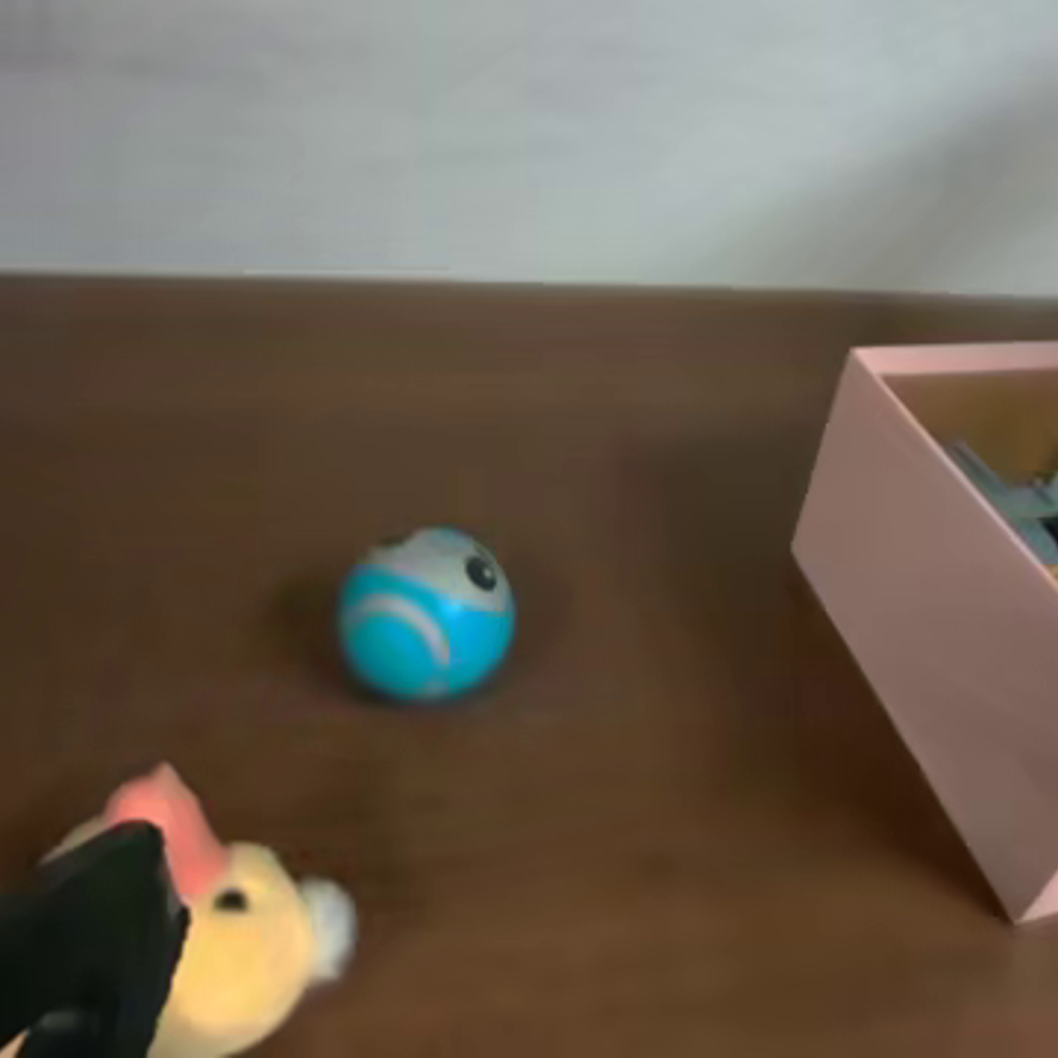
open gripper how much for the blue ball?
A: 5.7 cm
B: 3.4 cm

A

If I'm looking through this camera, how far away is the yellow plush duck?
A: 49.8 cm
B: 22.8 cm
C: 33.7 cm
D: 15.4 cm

B

